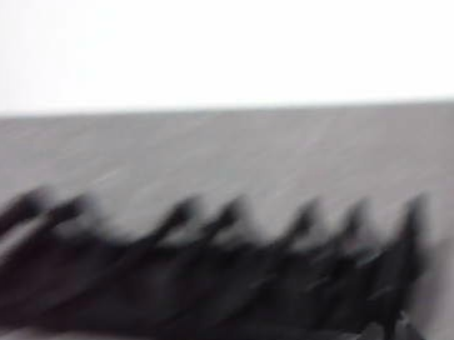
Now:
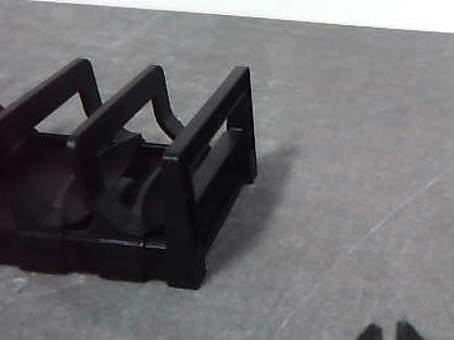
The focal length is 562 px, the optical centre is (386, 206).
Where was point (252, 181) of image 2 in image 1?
[425, 270]
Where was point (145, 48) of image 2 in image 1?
[327, 148]
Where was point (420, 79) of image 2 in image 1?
out of view
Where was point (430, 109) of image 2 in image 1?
out of view
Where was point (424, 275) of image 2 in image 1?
out of view
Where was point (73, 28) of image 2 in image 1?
[276, 131]
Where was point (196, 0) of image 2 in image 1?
[362, 91]
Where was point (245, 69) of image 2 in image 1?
[417, 198]
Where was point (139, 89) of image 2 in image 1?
[349, 223]
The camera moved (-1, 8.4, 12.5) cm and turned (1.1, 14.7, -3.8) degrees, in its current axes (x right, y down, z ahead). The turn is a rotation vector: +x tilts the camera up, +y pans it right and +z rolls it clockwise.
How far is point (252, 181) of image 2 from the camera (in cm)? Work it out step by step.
Same point in image 1: (425, 270)
Lens distortion: small
Corrected for the turn = (425, 270) rotated by (-1.1, -14.7, 3.8) degrees = (275, 280)
Shift in y = 280 − 181 = 99 px
Pixels from centre = 280 − 206 = 74 px
Depth = (focal length × move down − pixels from centre × move ahead) ÷ shift = (562 × 8.4 − 74 × 12.5) ÷ 99 = (4720.8 − 925) ÷ 99 = 3795.8 ÷ 99 = 38.3 cm
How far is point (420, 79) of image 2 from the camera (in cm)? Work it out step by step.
Same point in image 1: out of view, so can't triangulate
Depth by eye ≈ 55.9 cm
